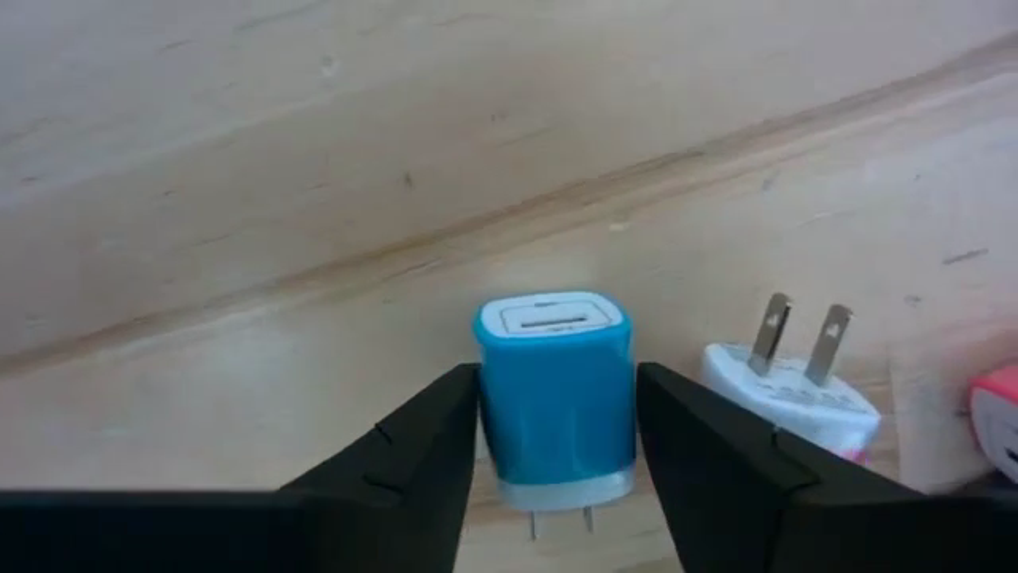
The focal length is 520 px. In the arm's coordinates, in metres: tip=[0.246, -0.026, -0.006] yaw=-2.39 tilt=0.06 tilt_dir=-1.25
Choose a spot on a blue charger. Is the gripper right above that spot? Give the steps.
Blue charger: at (555, 384)
Spot straight below the gripper: (561, 381)
Offset right in the image ~ -0.002 m
Offset up in the image ~ 0.008 m
Image right, in the arm's axes = (cos(yaw), sin(yaw)) = (cos(-2.39), sin(-2.39)) = (-0.731, -0.683)
Image up, in the arm's axes = (-sin(yaw), cos(yaw)) = (0.683, -0.731)
Move = offset right * image right + offset up * image up = -0.002 * (-0.731, -0.683) + 0.008 * (0.683, -0.731) = (0.007, -0.004) m
Goal = tip + move = (0.246, -0.026) + (0.007, -0.004) = (0.253, -0.030) m
Distance to move = sqrt(0.007**2 + (-0.004)**2) = 0.008 m
Lined up (within 0.02 m)? 0.008 < 0.02, so yes
